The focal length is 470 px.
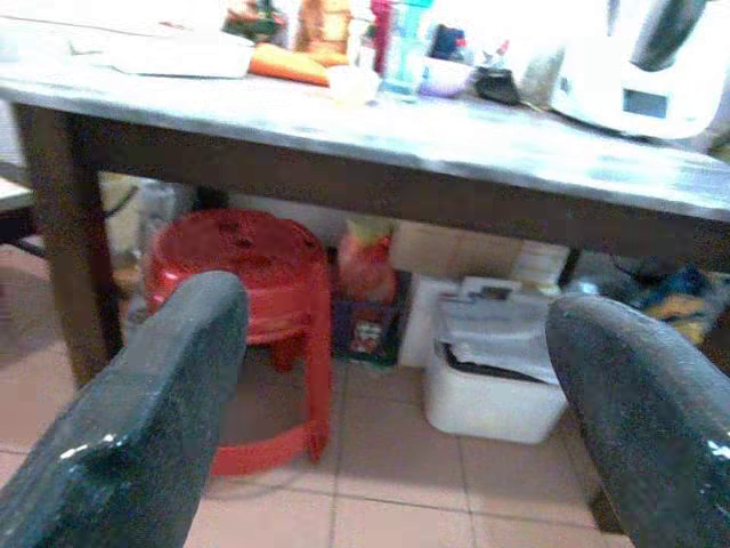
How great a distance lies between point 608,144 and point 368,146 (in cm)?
50.8

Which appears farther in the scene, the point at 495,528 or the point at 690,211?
the point at 495,528

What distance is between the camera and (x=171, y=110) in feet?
1.728

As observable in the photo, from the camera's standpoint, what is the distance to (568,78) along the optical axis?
3.157ft

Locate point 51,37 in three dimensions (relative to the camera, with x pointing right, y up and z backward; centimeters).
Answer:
(-78.9, 57.4, -113.0)

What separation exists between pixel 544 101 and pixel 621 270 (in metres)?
0.519

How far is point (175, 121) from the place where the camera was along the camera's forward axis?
0.514 meters

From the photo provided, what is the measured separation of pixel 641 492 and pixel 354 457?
1.030 meters

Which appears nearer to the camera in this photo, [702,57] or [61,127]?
[61,127]

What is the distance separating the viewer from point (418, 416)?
1.154m

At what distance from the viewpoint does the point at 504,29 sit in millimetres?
1046

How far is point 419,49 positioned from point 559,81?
1.291ft

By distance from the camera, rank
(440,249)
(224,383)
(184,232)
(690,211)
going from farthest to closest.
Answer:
1. (440,249)
2. (184,232)
3. (690,211)
4. (224,383)

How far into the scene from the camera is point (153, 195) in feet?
3.584

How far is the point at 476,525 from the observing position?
931mm

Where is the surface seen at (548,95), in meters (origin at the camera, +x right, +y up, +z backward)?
(0.418, 0.420, -1.107)

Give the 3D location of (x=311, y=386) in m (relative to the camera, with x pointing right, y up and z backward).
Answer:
(-0.117, -0.220, -0.890)

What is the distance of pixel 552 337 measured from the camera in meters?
0.102

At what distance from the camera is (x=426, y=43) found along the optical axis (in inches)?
31.94

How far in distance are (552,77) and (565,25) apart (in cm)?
10.7

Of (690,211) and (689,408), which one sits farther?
(690,211)

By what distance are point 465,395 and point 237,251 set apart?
58.3cm

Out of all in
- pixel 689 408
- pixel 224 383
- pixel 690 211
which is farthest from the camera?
pixel 690 211
